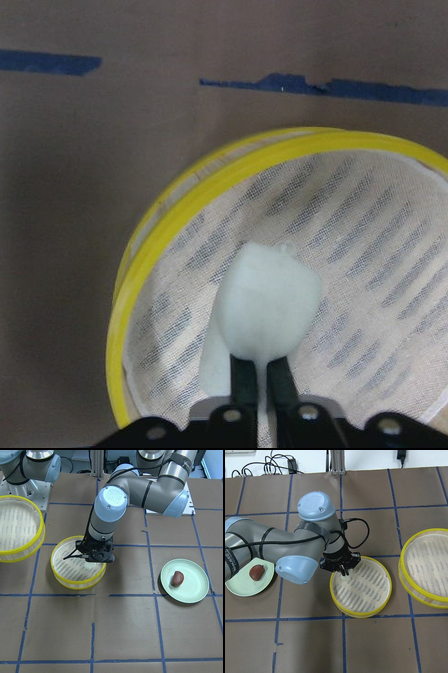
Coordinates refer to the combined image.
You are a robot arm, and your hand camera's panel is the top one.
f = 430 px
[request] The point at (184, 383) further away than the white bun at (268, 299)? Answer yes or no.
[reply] Yes.
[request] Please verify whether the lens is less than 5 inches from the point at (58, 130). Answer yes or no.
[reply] No.
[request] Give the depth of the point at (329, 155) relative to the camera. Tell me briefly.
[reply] Estimated at 8.2 inches.
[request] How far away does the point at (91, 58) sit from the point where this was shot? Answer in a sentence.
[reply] It's about 8.7 inches away.
